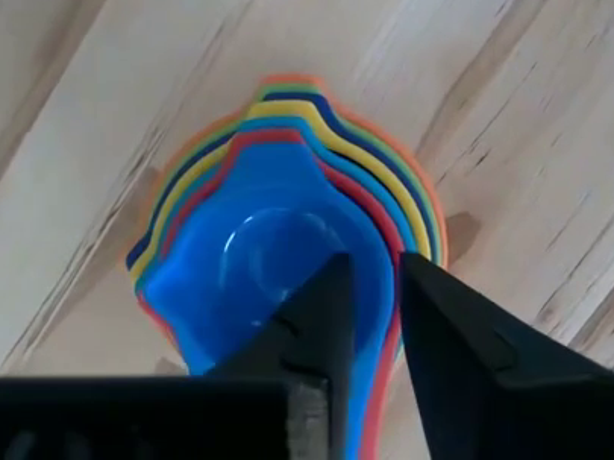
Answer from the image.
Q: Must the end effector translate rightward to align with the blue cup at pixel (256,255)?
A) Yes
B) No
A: B
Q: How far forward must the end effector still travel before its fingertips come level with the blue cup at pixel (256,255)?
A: 0.5 in
